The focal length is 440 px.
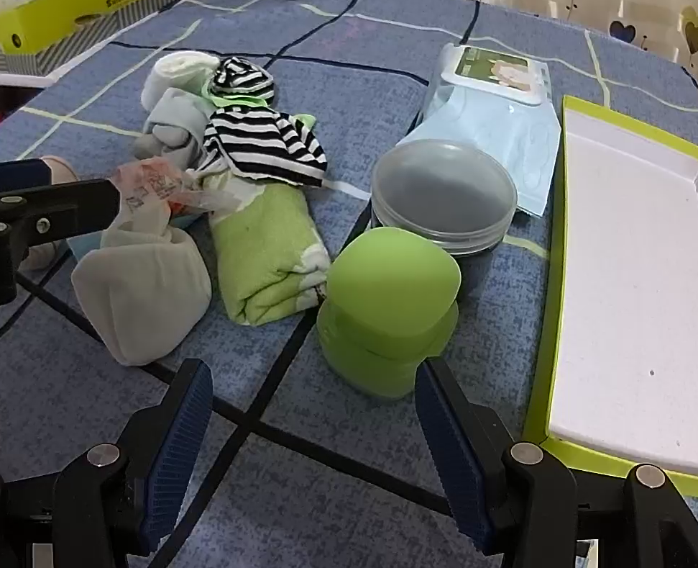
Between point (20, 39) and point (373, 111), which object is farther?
point (20, 39)

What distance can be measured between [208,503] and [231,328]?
8.9 centimetres

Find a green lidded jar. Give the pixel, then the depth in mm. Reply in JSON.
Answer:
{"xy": [387, 311], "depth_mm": 159}

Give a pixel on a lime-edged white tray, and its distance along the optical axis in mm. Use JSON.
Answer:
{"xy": [656, 281], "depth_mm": 236}

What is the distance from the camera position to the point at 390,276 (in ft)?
0.551

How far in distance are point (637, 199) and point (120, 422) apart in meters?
0.367

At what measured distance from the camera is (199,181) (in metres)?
0.264

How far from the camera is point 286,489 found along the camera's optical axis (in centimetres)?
17.1

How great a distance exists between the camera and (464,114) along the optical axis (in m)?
0.232

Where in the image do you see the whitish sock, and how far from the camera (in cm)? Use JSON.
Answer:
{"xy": [143, 296], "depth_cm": 18.8}

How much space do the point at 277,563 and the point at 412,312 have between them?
11.4 centimetres

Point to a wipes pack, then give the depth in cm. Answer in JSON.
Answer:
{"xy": [491, 102], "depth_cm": 22.9}

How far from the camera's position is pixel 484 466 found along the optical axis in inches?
3.00

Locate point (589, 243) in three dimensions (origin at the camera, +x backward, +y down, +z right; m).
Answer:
(-0.254, -0.023, 0.155)

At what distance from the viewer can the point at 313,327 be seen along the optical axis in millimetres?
221

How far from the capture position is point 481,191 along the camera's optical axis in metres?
0.201

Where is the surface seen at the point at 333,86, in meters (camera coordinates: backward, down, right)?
(-0.365, -0.174, -0.011)

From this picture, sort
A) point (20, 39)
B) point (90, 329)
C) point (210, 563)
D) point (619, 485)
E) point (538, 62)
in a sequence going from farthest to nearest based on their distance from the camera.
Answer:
point (20, 39) → point (538, 62) → point (90, 329) → point (210, 563) → point (619, 485)

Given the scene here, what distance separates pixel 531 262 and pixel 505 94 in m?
0.099

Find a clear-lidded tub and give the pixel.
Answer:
[441,195]

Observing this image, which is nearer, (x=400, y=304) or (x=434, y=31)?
(x=400, y=304)

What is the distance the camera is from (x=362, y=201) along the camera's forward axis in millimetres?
275
